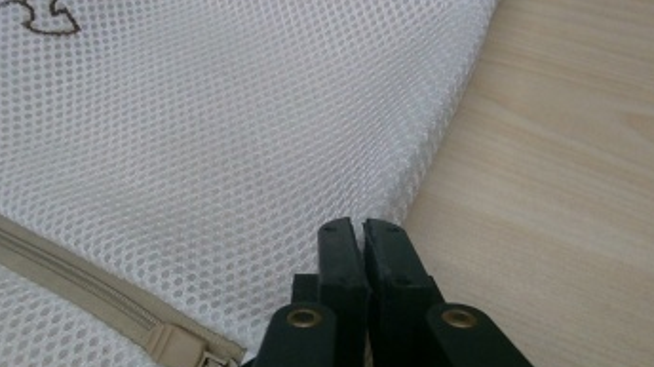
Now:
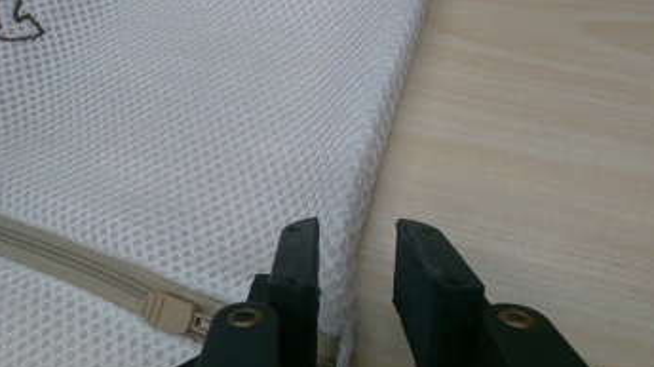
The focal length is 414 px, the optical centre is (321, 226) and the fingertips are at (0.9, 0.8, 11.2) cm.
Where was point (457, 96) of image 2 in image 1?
[492, 166]
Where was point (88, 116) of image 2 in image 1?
[116, 126]
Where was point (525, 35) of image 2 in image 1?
[564, 114]
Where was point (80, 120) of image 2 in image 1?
[107, 129]
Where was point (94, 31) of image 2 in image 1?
[130, 35]
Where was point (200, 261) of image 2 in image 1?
[216, 295]
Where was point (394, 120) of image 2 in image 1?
[429, 177]
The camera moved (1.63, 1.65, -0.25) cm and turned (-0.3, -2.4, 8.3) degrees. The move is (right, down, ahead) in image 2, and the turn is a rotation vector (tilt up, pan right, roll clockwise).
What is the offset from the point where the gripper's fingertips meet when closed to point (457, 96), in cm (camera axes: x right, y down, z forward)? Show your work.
In image 1: (492, 166)
Lens distortion: small
Without the rotation = (492, 166) rotated by (0.3, 2.4, -8.3) degrees = (502, 137)
Disparity in x = 502 - 457 = 45 px
Pixels from centre = 502 - 321 = 181 px
Depth = (focal length * move right - pixels from centre * move ahead) / disparity = (414 * 1.63 - 181 * (-0.25)) / 45 = (674.82 - (-45.25)) / 45 = 720.07 / 45 = 16.0 cm
Right of the camera = (x - centre x) * depth / focal length = (457 - 321) * 16.0 / 414 = 5.3 cm
Down from the camera = (y - centre y) * depth / focal length = (96 - 226) * 16.0 / 414 = -5.0 cm
Offset = (right, down, depth) - fingertips = (5.3, -5.0, 16.0) - (0.9, 0.8, 11.2) = (4.4, -5.8, 4.8) cm
Would closing now pinch that exact spot? no
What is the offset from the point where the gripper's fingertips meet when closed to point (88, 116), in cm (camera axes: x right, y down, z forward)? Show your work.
In image 1: (116, 126)
Lens distortion: small
Without the rotation = (116, 126) rotated by (0.3, 2.4, -8.3) degrees = (125, 155)
Disparity in y = 155 - 116 = 39 px
Pixels from centre = 155 - 226 = -71 px
Depth = (focal length * move down - pixels from centre * move ahead) / disparity = (414 * 1.65 - (-71) * (-0.25)) / 39 = (683.1 - 17.75) / 39 = 665.35 / 39 = 17.1 cm
Right of the camera = (x - centre x) * depth / focal length = (88 - 321) * 17.1 / 414 = -9.6 cm
Down from the camera = (y - centre y) * depth / focal length = (116 - 226) * 17.1 / 414 = -4.5 cm
Offset = (right, down, depth) - fingertips = (-9.6, -4.5, 17.1) - (0.9, 0.8, 11.2) = (-10.5, -5.3, 5.9) cm
Would closing now pinch that exact spot? no
